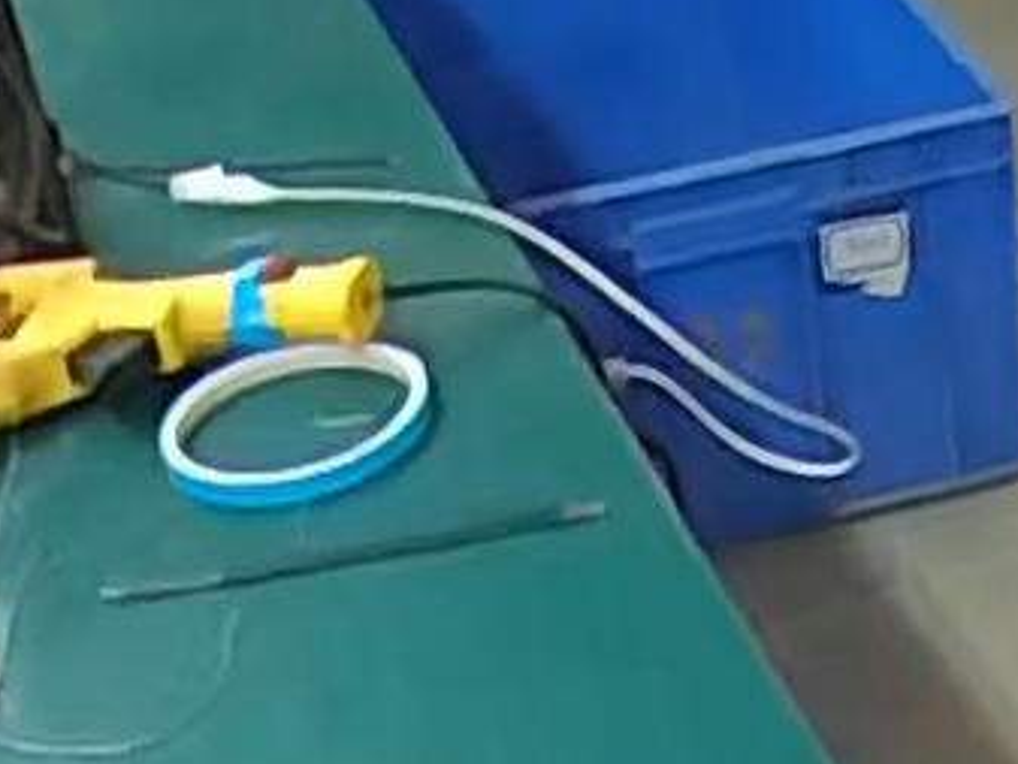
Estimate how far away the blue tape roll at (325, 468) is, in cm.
67.6
